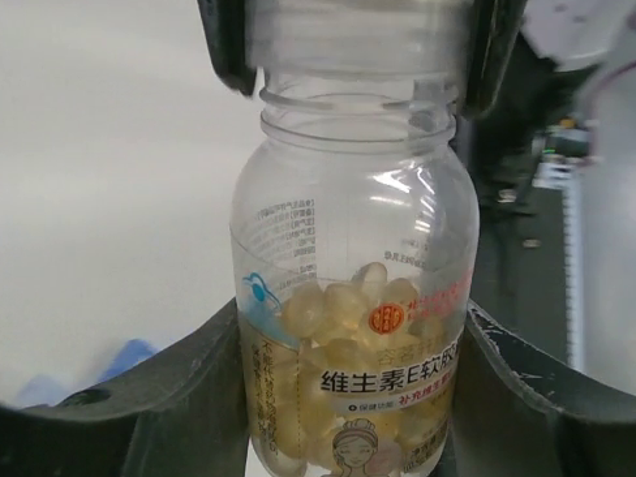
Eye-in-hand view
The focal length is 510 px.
The depth at point (593, 38) is 37 centimetres.
The depth at point (571, 107) is 44 centimetres.
The depth at point (622, 171) is 54 centimetres.
The depth at point (351, 158) is 9 centimetres.
The depth at point (218, 439) is 10 centimetres.
The depth at point (342, 22) is 8 centimetres.
Judging by eye, point (128, 170) is 51 centimetres from the camera.
